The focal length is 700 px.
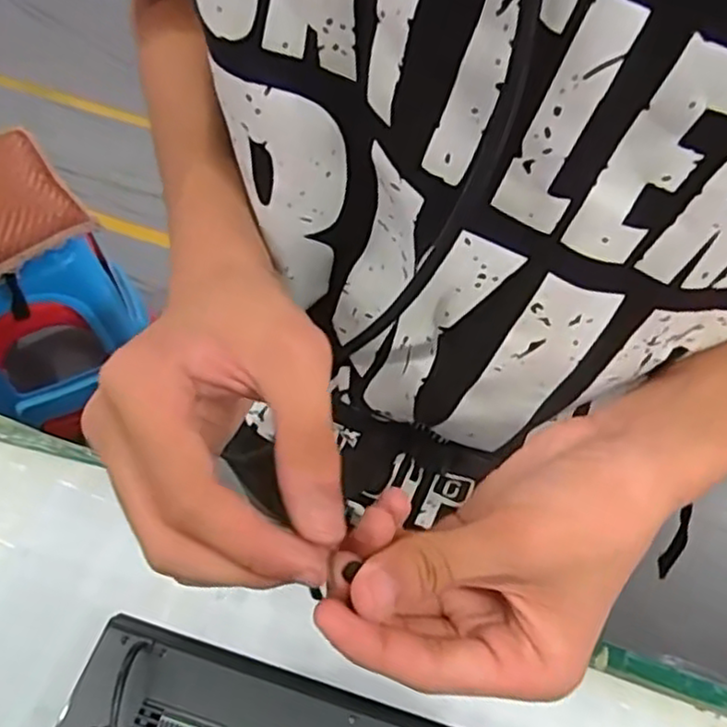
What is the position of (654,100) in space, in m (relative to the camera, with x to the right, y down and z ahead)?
(0.081, -0.072, 0.199)

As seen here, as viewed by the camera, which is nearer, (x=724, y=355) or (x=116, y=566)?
(x=724, y=355)

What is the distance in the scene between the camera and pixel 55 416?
142.2cm

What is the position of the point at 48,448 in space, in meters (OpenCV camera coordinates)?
(-0.340, 0.094, 0.749)

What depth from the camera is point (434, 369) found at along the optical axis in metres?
0.29

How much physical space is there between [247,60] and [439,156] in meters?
0.08

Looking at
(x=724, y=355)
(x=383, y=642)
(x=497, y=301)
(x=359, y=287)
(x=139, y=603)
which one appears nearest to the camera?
(x=383, y=642)

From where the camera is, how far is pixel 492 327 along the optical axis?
263 mm

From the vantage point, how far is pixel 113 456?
21.7 centimetres

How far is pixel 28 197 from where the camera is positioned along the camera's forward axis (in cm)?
122.3

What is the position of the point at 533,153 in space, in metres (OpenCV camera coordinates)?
(0.052, -0.063, 0.218)

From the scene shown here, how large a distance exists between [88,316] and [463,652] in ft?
4.22

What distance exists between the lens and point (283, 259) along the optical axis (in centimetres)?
30.8

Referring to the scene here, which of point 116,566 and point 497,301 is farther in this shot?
point 116,566

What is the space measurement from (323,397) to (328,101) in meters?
0.11

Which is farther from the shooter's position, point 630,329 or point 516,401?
point 516,401

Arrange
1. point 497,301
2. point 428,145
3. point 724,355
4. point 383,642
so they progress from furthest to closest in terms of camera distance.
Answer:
1. point 724,355
2. point 497,301
3. point 428,145
4. point 383,642

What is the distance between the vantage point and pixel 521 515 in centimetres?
22.2

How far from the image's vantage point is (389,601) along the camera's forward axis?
8.18 inches

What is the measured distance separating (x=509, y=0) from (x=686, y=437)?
6.02 inches

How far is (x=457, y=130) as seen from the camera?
22.6 centimetres

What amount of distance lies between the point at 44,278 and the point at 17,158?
8.44 inches
